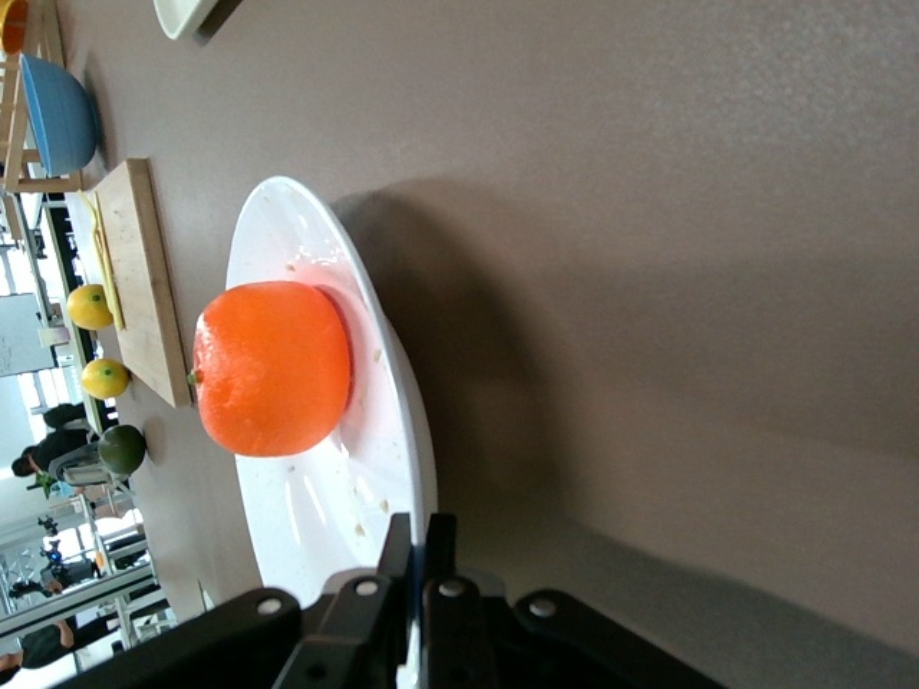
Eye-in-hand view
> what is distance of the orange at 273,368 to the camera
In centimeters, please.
Around 20.5 centimeters.
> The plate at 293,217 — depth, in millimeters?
Around 211 millimeters.
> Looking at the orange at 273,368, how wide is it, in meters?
Around 0.059 meters.
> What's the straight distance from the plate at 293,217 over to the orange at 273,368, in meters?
Around 0.058 meters.
